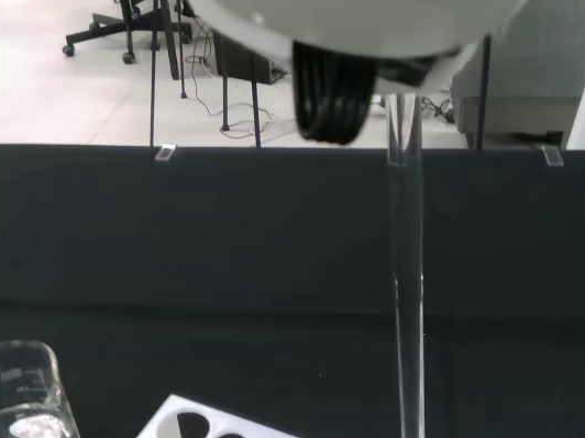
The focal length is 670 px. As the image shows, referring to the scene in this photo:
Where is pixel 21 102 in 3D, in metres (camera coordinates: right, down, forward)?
(-1.210, -0.522, 3.032)

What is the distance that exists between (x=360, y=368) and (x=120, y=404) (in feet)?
0.637

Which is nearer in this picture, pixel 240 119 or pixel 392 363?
pixel 392 363

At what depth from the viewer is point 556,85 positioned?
218.1cm

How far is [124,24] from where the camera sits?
3576 millimetres

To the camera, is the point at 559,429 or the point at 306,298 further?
the point at 306,298

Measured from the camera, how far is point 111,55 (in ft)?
11.552

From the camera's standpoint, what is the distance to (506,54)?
2.146 m

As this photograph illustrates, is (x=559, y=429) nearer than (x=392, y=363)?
Yes

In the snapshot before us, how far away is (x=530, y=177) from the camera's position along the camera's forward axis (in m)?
0.802

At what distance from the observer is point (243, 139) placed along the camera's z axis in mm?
2629

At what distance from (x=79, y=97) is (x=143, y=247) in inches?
100.27

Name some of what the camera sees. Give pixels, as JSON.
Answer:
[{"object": "rod", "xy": [406, 306]}]

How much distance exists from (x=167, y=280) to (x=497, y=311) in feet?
1.032

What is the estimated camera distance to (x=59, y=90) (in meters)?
3.137

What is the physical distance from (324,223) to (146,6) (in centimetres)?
337.5

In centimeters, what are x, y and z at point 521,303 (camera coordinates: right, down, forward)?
(20.8, 7.7, 61.2)

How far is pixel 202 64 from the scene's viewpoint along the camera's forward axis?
3.375 m
